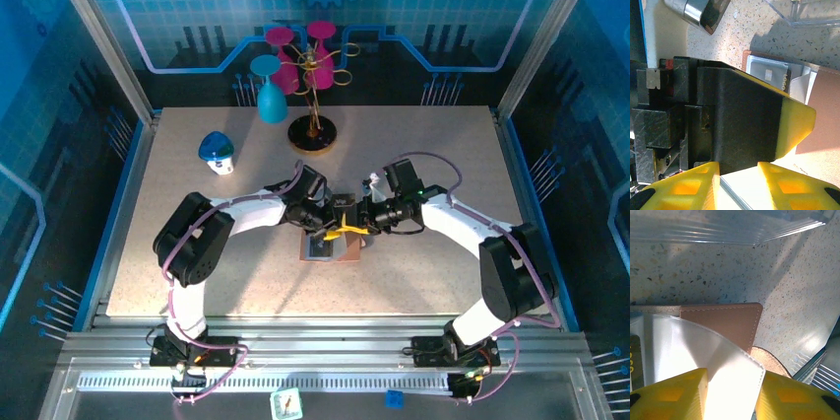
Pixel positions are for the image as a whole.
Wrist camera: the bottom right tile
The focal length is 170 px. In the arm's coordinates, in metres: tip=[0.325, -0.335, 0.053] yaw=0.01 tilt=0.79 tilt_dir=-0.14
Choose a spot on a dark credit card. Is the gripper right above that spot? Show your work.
Dark credit card: pixel (631, 359)
Going straight down, the gripper lands at: (730, 377)
Gap right in the picture ~ -0.037 m
Gap up in the picture ~ 0.020 m
Picture right, in the arm's axes = (cos(yaw), sin(yaw)) = (cos(0.01), sin(0.01)) = (1.000, 0.010)
Picture up, in the arm's axes = (-sin(yaw), cos(yaw)) = (-0.010, 1.000)
Move = gap right * picture right + gap up * picture up = -0.037 * (1.000, 0.010) + 0.020 * (-0.010, 1.000) = (-0.037, 0.020) m
Goal = tip + move = (0.325, -0.335) + (-0.037, 0.020) = (0.288, -0.315) m
Distance to move = sqrt((-0.037)**2 + 0.020**2) = 0.042 m
Lined up (within 0.02 m)? 0.042 >= 0.02, so no
